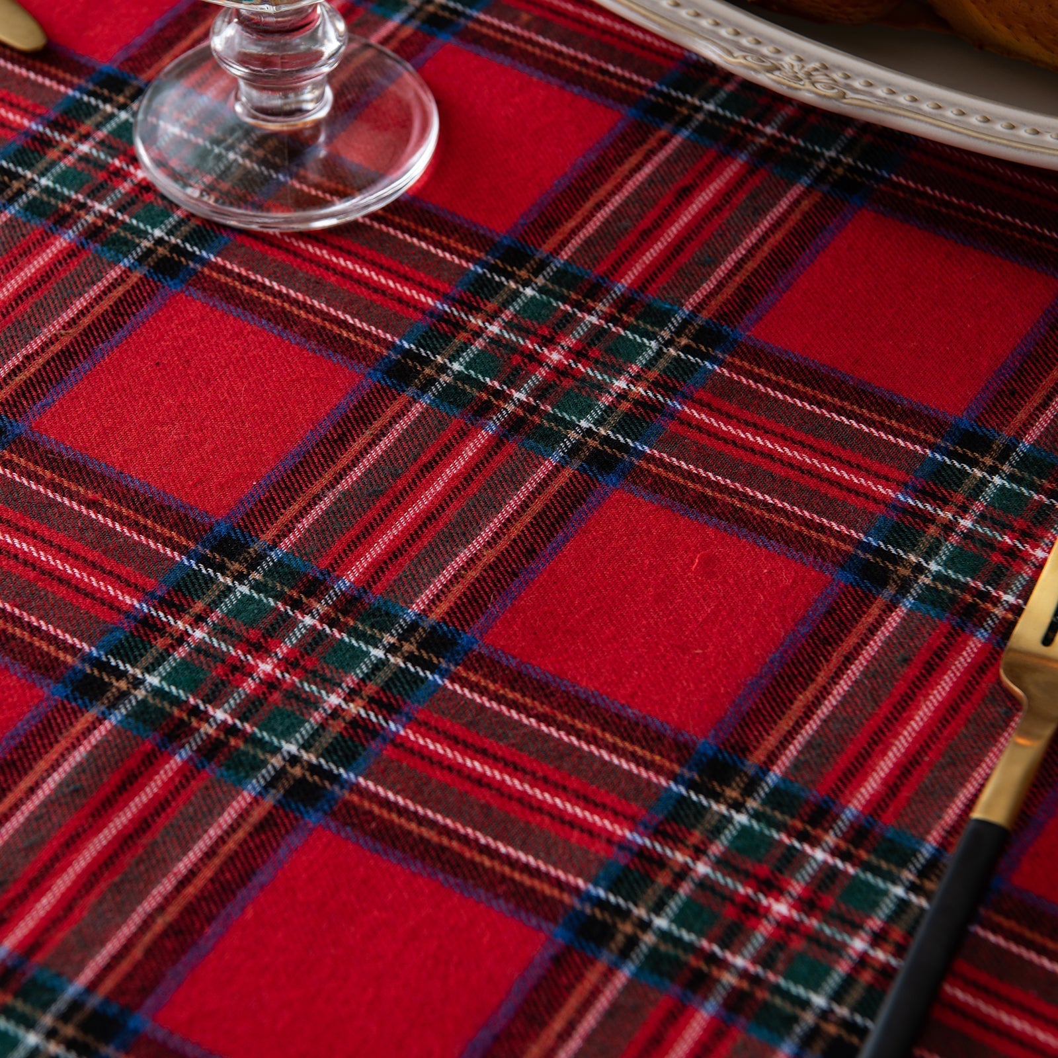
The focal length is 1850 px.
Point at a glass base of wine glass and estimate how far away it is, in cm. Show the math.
Location: (292, 151)
Opposite edges: (135, 149), (436, 135)
Apparent size = sqrt((436 - 135)^2 + (149 - 135)^2) = 301 px
Real size: about 7.4 cm
Distance from the camera = focal length * real size / apparent size = 1850 * 7.4 / 301 = 45.5 cm
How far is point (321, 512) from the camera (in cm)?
39.4
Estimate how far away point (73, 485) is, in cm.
39.7
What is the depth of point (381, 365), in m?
0.418
